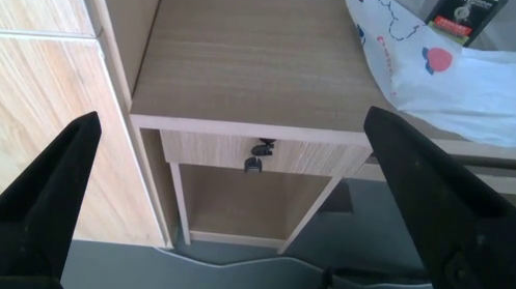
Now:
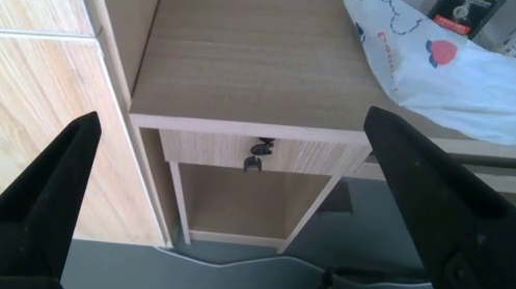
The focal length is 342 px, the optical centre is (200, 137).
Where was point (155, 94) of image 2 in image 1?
[155, 95]
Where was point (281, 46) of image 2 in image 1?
[282, 46]
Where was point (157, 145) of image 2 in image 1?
[157, 146]
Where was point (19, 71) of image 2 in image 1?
[19, 72]
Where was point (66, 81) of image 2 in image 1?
[67, 81]
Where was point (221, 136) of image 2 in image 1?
[222, 137]
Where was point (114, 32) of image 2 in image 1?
[115, 33]
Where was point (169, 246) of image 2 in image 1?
[169, 246]
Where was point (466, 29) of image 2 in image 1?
[467, 30]
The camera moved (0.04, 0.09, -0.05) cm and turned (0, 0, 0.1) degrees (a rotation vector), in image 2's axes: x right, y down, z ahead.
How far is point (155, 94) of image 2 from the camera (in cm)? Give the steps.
Match in image 1: (155, 95)
Lens distortion: small
Corrected for the turn = (155, 95) rotated by (0, 0, -0.1) degrees = (155, 95)
Shift in y = 95 - 94 = 1 px, too small to triangulate
Estimated depth: about 42.6 cm
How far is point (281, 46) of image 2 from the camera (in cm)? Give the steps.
Match in image 1: (282, 46)
Lens distortion: small
Corrected for the turn = (282, 46) rotated by (0, 0, -0.1) degrees = (282, 46)
Shift in x = 282 - 281 = 1 px, too small to triangulate
Estimated depth: about 47.4 cm
